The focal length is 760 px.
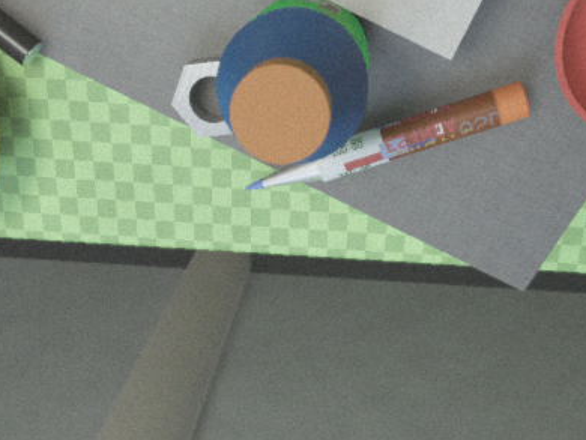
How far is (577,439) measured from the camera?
819 millimetres

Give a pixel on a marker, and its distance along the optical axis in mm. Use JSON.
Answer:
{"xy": [409, 135], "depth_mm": 340}

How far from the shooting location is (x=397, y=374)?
3.075 feet

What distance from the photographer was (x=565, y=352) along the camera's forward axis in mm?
998

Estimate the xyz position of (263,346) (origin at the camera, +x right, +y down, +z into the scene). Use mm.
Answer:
(-39, 167, 997)

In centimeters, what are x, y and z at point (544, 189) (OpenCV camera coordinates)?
(12.0, -1.4, 35.9)

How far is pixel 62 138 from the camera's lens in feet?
1.225

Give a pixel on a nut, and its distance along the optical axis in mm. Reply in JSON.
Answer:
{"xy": [191, 101], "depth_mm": 348}

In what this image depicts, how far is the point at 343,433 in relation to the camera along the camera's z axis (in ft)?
2.699

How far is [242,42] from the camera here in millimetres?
255

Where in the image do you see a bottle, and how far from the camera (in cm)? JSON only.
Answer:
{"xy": [293, 78], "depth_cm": 22.6}

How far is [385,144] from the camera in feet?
1.123

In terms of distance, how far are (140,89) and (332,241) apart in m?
0.116

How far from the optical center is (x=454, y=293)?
1.159 meters
